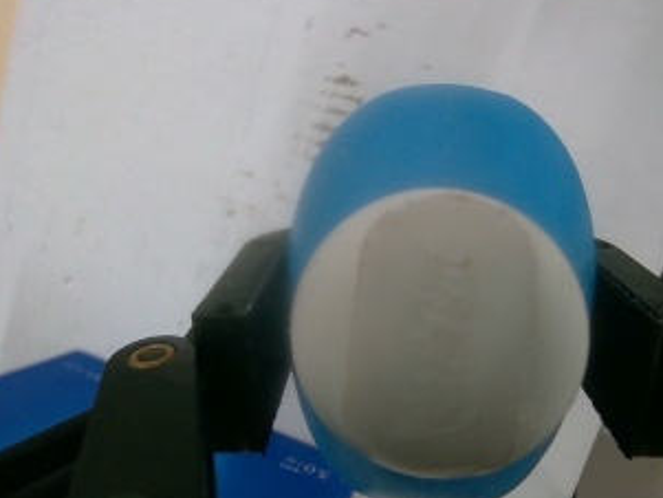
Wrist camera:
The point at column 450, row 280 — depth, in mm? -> 64 millimeters.
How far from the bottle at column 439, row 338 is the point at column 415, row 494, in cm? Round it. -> 3 centimeters.
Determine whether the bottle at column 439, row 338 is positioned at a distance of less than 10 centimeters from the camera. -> Yes.
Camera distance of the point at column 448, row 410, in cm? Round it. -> 7 centimeters.
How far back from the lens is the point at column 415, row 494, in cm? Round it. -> 8 centimeters.
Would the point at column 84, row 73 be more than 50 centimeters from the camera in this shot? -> No.
